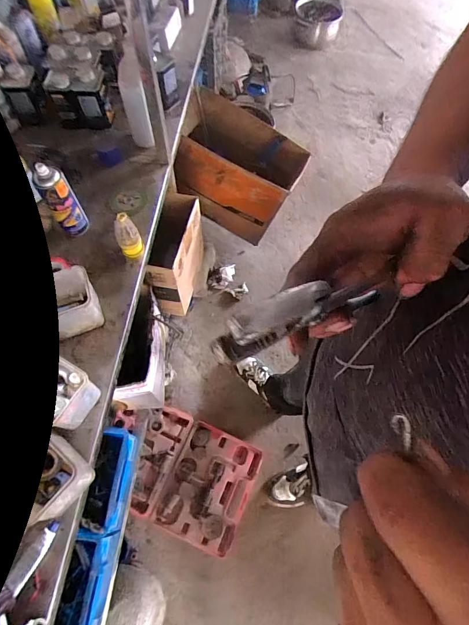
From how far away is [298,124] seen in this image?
1716 mm

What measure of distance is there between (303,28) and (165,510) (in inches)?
90.52

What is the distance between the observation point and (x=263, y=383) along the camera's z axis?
1167mm

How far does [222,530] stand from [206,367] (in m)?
0.501

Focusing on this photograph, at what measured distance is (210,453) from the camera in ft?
3.703

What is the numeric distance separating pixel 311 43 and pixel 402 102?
1.857ft

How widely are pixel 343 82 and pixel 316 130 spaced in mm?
400

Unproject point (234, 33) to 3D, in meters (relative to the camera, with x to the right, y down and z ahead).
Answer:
(0.000, -1.356, 1.744)

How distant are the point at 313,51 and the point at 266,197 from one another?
1271mm

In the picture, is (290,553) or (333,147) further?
(333,147)

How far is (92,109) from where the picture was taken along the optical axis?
0.957m

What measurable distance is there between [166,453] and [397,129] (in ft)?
6.037

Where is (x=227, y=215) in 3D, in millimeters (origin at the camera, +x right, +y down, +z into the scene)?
(-26, -340, 1251)

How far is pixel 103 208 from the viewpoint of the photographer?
0.894 m

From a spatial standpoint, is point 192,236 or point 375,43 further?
point 375,43

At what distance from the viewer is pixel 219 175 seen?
1121 mm

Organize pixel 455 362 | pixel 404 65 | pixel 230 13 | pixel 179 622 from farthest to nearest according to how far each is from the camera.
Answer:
pixel 404 65, pixel 230 13, pixel 179 622, pixel 455 362

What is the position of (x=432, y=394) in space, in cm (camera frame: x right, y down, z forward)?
(12.2, 5.1, 22.0)

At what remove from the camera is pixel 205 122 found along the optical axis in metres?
1.154

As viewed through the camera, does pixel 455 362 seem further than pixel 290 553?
No

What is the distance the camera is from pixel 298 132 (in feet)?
5.603

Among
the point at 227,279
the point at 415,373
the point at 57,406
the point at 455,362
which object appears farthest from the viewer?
the point at 227,279

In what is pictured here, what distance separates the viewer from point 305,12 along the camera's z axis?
1898mm
